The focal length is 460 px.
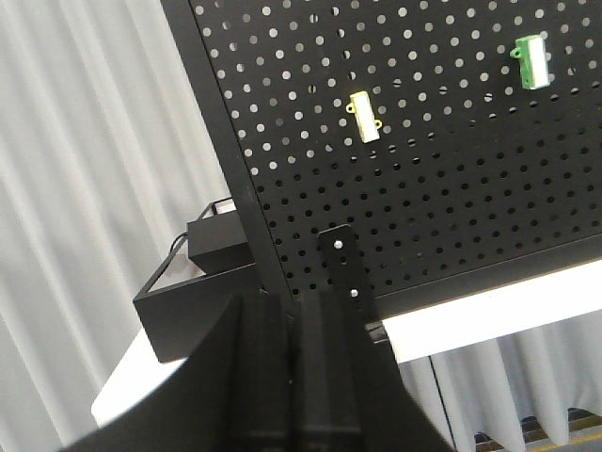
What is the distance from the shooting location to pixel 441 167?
14.72 inches

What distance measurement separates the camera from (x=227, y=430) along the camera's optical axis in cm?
6.6

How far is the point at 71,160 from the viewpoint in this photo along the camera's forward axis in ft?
3.599

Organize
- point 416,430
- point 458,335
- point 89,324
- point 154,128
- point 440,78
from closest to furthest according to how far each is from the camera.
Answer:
point 416,430, point 440,78, point 458,335, point 154,128, point 89,324

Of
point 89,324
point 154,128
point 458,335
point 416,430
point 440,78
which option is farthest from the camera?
point 89,324

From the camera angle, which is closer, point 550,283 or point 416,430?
point 416,430

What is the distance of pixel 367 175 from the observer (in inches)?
14.83

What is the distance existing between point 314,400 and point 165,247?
1146 mm

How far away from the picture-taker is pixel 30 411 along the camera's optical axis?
4.124 ft

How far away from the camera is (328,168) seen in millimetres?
375

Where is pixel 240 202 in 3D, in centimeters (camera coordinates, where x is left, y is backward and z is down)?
(4.1, -38.2, -0.2)

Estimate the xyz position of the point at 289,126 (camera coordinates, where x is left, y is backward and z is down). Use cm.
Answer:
(0.1, -36.7, -6.2)

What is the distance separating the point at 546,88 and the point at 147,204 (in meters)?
0.972

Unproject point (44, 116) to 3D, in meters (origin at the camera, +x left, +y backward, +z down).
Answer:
(0.572, -1.094, -0.208)

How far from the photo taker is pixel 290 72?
1.170 ft

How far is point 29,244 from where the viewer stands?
3.789 feet

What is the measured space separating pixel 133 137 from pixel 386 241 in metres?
0.847

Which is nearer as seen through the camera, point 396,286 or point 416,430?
point 416,430

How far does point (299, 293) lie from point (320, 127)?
0.466 feet

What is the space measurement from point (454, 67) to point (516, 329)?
8.32 inches

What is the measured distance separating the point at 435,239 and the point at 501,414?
104.9 centimetres

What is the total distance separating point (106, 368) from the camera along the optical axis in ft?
4.028
